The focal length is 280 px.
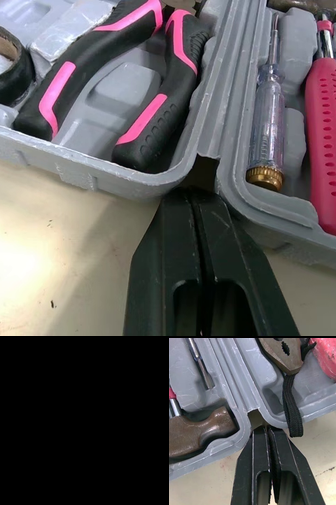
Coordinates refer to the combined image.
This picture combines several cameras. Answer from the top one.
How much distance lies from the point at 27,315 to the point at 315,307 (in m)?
0.090

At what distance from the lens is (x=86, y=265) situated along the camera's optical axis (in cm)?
8.9

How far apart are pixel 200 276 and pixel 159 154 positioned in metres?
0.046

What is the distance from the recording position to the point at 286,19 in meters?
0.152

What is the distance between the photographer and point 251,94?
0.102m

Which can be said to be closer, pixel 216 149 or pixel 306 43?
pixel 216 149

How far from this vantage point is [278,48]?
0.444 ft

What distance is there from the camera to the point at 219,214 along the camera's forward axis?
0.240 feet

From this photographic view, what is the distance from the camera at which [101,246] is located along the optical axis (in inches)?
3.66

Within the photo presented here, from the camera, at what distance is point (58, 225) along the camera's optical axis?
0.311 feet

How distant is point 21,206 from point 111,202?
32mm

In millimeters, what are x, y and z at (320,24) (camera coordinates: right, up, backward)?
(88, 83, -160)

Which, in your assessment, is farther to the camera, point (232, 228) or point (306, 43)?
point (306, 43)

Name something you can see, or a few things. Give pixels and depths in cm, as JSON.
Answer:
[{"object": "open tool case", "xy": [98, 175], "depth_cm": 8.2}]

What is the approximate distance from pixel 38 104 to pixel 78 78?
0.070 ft

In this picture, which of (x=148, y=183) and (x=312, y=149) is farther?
(x=312, y=149)

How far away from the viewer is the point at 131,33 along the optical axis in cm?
12.4

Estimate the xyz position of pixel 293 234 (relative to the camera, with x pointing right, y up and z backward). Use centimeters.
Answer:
(3.4, -1.8, -7.6)
